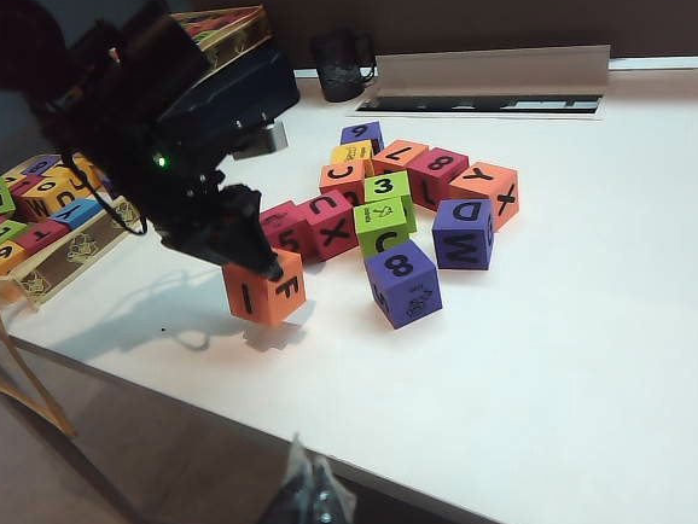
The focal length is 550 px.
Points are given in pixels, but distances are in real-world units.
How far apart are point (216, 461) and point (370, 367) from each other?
1.010m

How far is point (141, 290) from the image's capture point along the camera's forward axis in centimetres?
64.4

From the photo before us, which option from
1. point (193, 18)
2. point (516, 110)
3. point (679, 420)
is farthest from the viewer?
point (193, 18)

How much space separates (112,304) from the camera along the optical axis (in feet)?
2.086

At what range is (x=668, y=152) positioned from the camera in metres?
0.607

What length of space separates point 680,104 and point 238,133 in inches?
22.05

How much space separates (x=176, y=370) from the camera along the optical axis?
52.5 centimetres

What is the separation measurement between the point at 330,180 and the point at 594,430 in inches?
15.25

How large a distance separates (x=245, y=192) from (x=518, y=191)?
29.9 centimetres

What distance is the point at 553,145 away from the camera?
0.676 meters

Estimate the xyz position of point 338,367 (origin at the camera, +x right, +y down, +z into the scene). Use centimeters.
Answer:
(-0.9, 9.2, 47.9)

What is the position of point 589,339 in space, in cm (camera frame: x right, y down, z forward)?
(19.3, 6.2, 43.7)

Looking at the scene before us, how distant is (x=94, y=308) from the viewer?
63.8 centimetres

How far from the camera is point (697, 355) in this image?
403 millimetres

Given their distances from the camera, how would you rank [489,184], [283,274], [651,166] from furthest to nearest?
1. [651,166]
2. [489,184]
3. [283,274]

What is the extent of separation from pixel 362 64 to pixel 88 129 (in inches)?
25.73

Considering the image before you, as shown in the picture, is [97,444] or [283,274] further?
[97,444]

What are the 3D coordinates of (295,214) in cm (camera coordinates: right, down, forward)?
(-5.8, -5.2, 59.8)

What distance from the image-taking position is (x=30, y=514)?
135.1cm

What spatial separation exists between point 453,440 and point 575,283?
19.1 cm

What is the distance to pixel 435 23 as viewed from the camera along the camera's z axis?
0.872 m

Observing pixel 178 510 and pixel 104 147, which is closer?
pixel 104 147

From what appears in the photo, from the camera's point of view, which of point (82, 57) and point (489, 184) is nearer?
point (82, 57)
